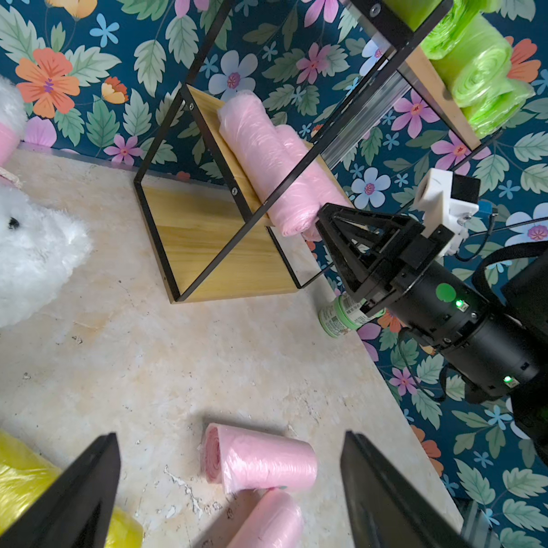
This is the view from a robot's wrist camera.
Asked which side of the pink roll at (249, 459) the green roll at (475, 67) is on, which answer would be the truth, right or left? Answer: right
If someone said the green roll at (475, 67) is to the right of the pink roll at (249, 459) in this photo, would they be right? Answer: yes
Reading the image line by line, starting at the top like a page of text, which of the green roll at (475, 67) or the pink roll at (249, 459) comes earlier? Answer: the green roll
